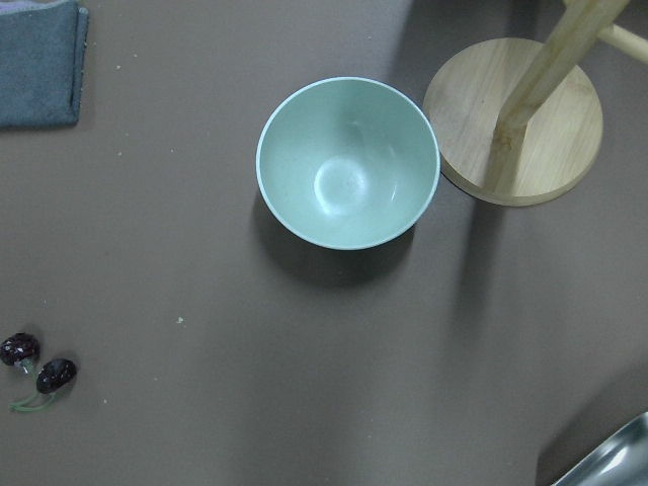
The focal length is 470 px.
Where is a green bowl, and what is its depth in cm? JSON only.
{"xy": [347, 152], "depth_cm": 38.9}
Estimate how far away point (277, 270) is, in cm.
38.2
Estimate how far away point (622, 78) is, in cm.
40.5
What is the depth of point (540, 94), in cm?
32.9
